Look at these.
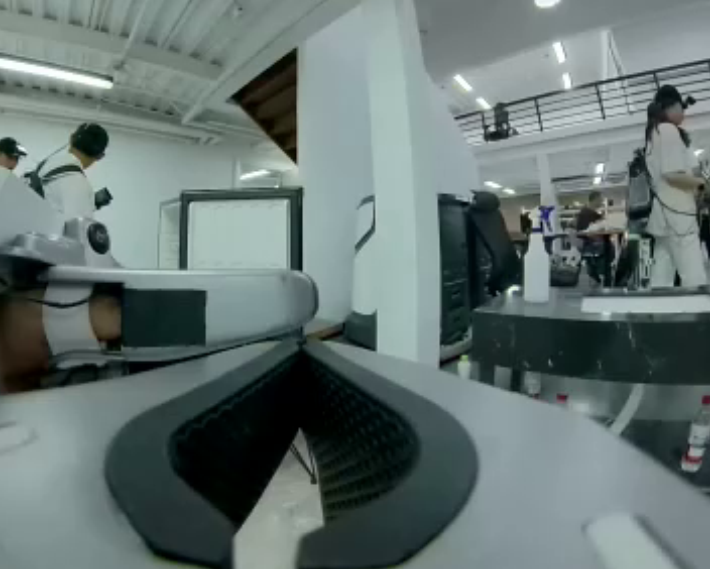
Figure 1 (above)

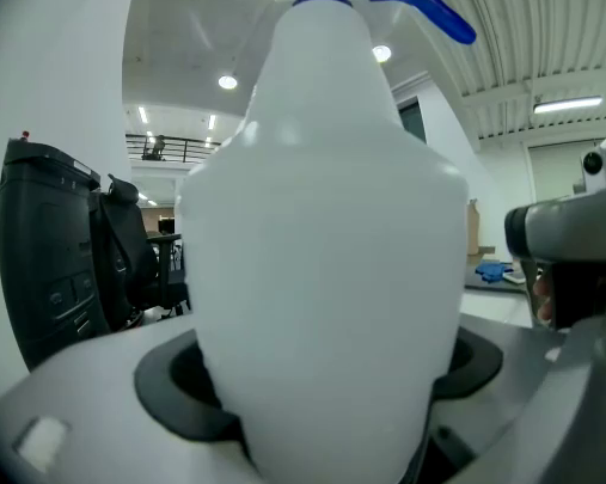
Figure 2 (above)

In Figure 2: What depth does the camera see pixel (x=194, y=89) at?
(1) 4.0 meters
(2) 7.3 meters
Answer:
1
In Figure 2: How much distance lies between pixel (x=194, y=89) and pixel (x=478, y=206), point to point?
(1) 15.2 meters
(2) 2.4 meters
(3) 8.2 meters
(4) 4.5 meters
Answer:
3
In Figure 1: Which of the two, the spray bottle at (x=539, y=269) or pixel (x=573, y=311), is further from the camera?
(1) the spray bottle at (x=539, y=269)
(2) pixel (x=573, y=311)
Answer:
1
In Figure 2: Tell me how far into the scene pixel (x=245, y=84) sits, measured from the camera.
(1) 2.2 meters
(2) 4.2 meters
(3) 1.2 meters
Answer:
2
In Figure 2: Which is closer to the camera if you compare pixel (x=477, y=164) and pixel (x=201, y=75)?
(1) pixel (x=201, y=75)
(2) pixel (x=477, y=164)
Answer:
2
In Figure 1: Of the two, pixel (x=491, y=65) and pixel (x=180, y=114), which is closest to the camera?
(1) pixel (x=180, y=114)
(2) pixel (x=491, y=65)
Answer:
1
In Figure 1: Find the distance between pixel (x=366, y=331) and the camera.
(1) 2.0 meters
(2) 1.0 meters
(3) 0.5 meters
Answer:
1
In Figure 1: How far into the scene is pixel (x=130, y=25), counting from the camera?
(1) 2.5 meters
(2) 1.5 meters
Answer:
2
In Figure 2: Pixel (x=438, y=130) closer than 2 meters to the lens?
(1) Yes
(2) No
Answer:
2
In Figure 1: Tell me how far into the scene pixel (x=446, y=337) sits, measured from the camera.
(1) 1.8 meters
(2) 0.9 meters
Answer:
1
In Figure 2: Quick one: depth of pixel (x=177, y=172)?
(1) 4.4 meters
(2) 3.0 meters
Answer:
1
